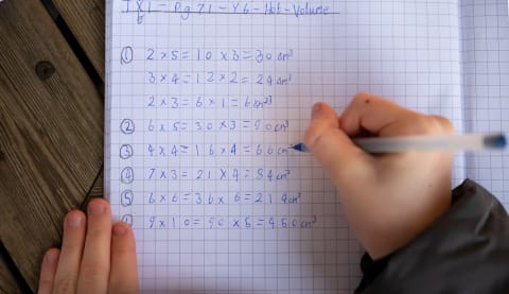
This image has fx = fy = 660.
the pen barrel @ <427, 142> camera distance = 0.35 metres
